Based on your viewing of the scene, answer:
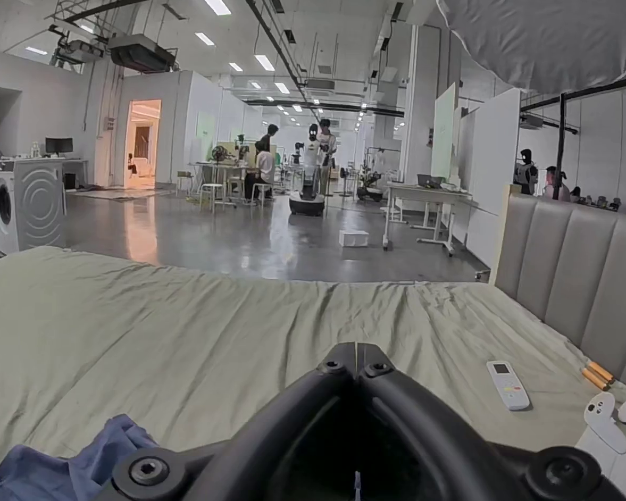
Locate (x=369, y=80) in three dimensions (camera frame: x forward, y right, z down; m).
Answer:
(6.783, 1.359, -4.332)

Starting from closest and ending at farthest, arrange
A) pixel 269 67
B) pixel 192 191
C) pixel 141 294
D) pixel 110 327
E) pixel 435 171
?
pixel 110 327
pixel 141 294
pixel 435 171
pixel 192 191
pixel 269 67

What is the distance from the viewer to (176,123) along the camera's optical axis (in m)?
6.392

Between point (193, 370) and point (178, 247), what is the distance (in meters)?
2.787

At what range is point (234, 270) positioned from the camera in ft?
8.300

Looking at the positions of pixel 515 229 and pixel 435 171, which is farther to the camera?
pixel 435 171

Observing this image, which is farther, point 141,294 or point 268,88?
point 268,88

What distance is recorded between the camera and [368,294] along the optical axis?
0.926m

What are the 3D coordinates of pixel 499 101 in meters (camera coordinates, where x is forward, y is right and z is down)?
(2.334, 1.822, -1.463)

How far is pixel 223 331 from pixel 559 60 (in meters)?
1.375

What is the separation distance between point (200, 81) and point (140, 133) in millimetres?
2021

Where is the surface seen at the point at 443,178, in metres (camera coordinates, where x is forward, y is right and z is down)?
(3.510, 1.657, -0.906)

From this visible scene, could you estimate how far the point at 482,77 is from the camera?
5.278m

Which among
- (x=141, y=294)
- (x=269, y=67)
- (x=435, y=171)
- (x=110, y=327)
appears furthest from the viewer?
(x=269, y=67)

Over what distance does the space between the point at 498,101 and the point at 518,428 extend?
306.6 centimetres

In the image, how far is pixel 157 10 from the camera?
503.8 cm

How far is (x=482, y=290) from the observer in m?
0.947

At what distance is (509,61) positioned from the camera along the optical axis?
2.698ft

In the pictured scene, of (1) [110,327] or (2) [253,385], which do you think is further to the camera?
(1) [110,327]

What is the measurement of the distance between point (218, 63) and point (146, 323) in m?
8.324

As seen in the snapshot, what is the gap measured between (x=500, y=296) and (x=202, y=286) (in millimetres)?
966

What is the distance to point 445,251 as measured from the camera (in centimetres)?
337.7

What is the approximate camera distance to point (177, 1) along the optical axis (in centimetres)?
485.3
